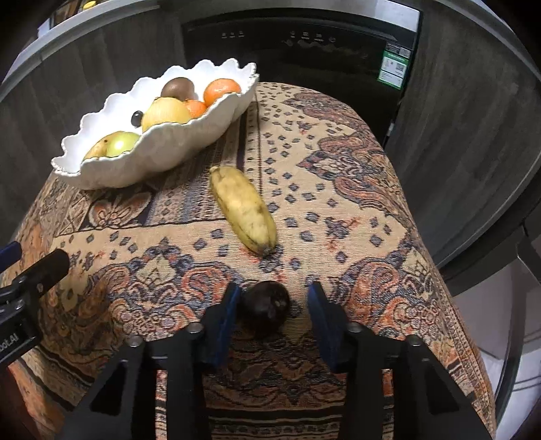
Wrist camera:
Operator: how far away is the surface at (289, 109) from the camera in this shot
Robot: 25.8 cm.
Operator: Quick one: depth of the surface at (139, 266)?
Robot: 13.6 cm.
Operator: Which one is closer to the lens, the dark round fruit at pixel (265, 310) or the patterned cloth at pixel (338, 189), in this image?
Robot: The dark round fruit.
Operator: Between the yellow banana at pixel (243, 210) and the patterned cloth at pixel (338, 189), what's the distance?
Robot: 8.9 cm.
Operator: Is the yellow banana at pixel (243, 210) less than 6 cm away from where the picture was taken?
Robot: No.
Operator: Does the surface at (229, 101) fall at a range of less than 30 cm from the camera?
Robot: Yes.
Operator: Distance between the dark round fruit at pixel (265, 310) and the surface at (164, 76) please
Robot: 39.8 cm.
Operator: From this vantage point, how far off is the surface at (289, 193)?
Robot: 17.1 cm.
